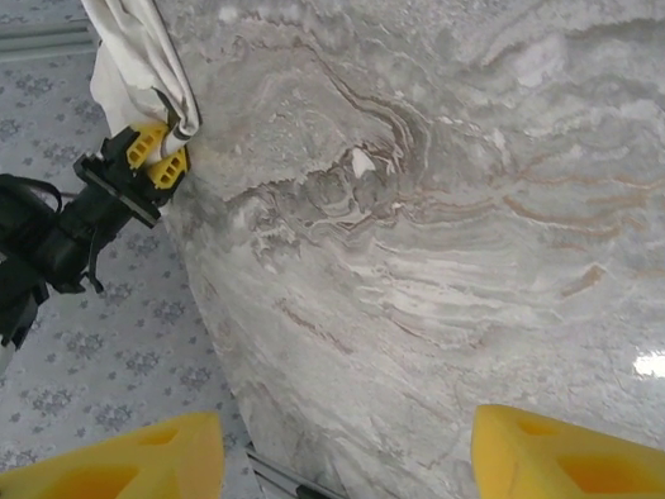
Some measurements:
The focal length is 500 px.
[INFO] the t-shirt at (131, 15) distance to camera: 510 millimetres
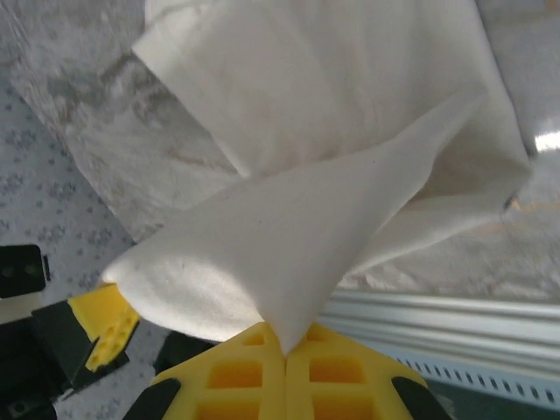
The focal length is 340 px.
[INFO] pixel (516, 333) distance to camera: 279 millimetres
